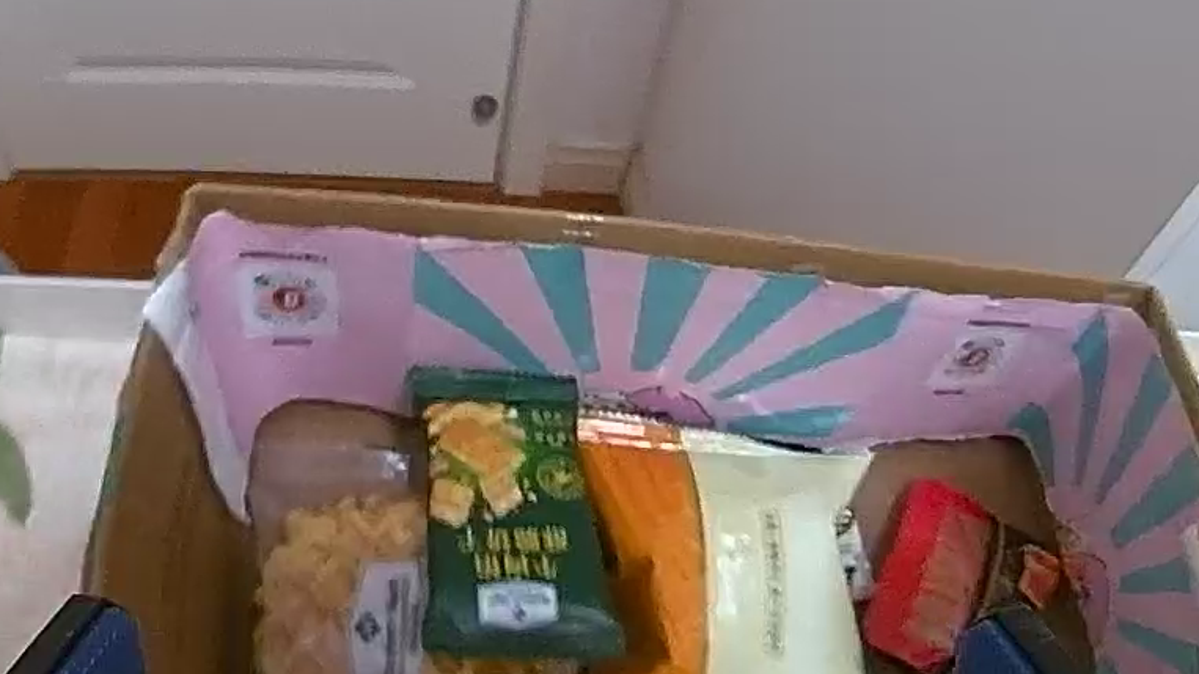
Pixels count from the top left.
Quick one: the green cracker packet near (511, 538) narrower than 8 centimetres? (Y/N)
Y.
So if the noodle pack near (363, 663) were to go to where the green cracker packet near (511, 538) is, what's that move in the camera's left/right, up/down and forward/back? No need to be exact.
Right: 4 centimetres; up: 3 centimetres; forward: 1 centimetre.
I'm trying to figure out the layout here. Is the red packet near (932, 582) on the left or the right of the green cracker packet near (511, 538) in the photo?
Right.
